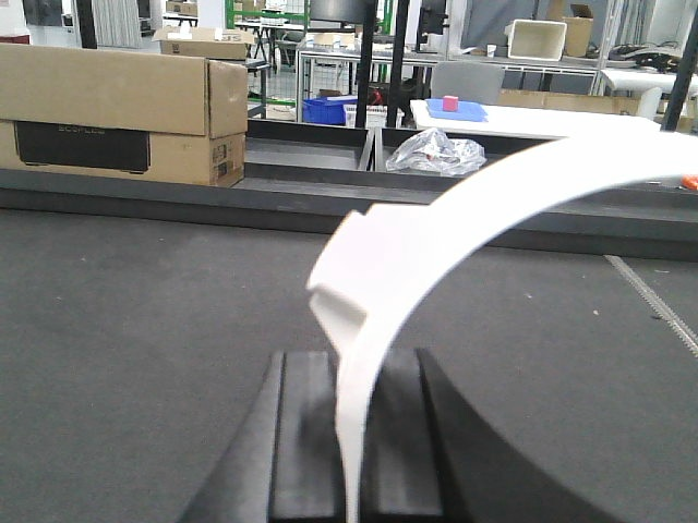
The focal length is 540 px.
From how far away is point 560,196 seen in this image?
0.312 ft

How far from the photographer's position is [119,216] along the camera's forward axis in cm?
102.3

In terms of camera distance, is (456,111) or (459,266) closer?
(459,266)

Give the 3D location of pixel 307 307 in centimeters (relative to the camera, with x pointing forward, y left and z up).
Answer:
(77.7, 6.1, -9.1)

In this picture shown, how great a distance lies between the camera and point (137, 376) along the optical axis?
0.626m

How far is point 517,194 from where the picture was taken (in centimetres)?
9.4

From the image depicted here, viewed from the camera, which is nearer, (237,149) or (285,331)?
(285,331)

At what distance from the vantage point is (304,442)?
0.083m

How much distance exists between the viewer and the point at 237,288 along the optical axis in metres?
0.815

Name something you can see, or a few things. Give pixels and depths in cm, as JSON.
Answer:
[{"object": "worktop", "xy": [131, 306], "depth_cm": 75.5}]

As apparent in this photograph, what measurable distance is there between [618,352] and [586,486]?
0.253 metres

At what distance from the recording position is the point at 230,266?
877 mm

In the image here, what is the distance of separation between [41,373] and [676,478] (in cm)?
67.8

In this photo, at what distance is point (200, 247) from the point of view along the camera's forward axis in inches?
36.60

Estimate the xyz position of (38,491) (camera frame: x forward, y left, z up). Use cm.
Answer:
(48.2, 27.5, -22.0)

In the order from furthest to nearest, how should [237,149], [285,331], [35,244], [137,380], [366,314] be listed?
[237,149] → [35,244] → [285,331] → [137,380] → [366,314]

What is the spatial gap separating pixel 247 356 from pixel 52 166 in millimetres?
606

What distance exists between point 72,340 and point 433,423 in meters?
0.699
